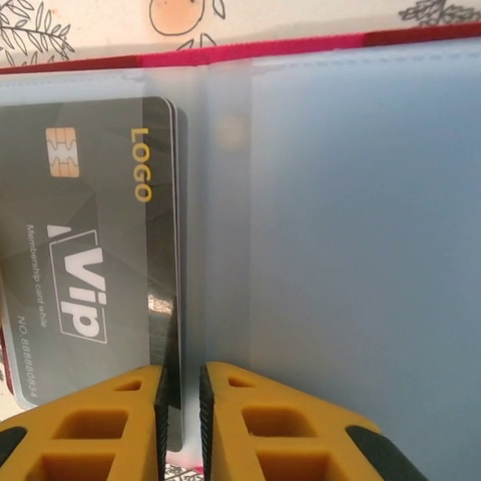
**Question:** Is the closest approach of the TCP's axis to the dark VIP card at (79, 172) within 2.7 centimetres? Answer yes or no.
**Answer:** No

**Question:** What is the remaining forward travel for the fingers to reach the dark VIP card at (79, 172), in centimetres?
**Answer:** About 1.6 centimetres, forward only.

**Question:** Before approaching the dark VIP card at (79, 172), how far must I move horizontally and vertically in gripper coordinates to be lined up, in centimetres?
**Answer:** It's 2.3 centimetres to the left and 4.7 centimetres up in the gripper's frame.

